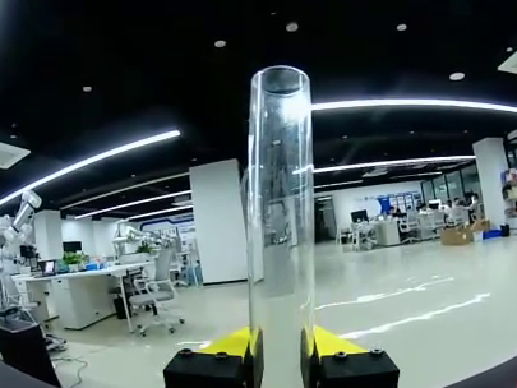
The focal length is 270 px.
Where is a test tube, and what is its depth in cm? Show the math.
Position in the image: (278, 175)
Endpoints: (248, 272), (313, 272)
Apparent size = 313 - 248 = 65 px
Actual size: about 2.2 cm
Distance from the camera = focal length * actual size / apparent size = 270 * 2.2 / 65 = 9.1 cm
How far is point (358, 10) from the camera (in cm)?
178.0
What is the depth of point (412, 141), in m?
5.00
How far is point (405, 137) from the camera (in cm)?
481.5
